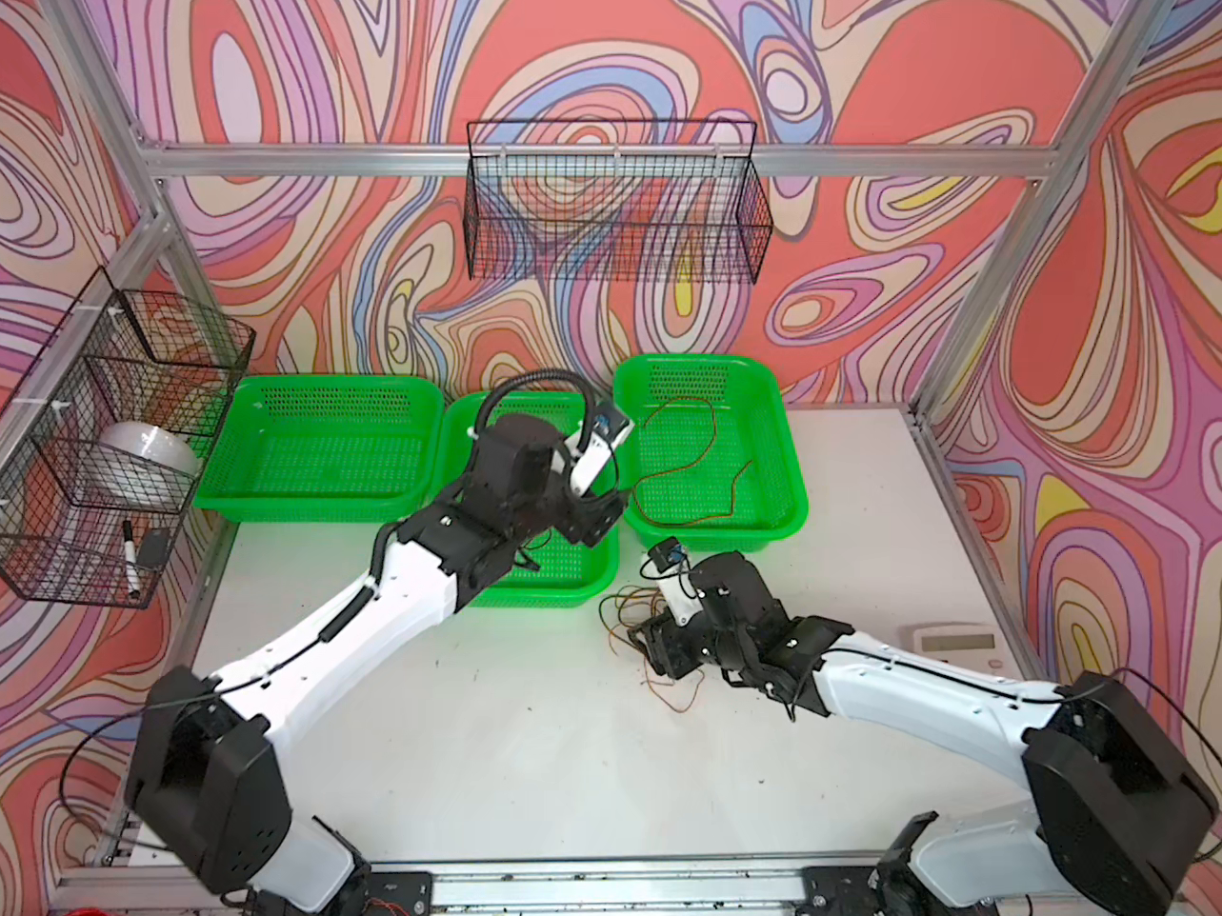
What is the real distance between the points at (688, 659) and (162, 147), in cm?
91.1
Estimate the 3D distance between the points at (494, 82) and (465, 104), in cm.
4.6
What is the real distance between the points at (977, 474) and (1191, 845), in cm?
78.5
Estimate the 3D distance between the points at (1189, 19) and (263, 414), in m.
1.31
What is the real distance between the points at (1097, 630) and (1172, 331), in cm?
36.7
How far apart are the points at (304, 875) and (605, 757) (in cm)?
37.8
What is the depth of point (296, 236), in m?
1.02
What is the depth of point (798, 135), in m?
0.94
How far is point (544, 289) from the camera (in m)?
1.11
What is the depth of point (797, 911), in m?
0.73
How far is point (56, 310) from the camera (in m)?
0.76
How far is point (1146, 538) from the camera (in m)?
0.80
